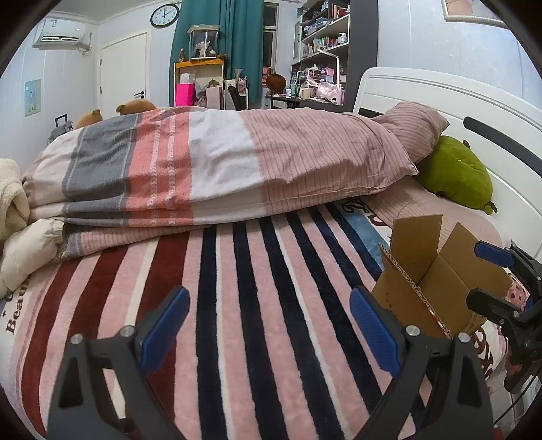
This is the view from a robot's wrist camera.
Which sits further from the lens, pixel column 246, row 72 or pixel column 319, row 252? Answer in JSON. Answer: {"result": "pixel column 246, row 72"}
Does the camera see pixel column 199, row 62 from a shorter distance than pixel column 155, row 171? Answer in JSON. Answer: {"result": false}
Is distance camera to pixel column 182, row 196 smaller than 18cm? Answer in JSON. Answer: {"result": false}
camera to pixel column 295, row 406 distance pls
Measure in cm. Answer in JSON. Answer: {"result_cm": 19.3}
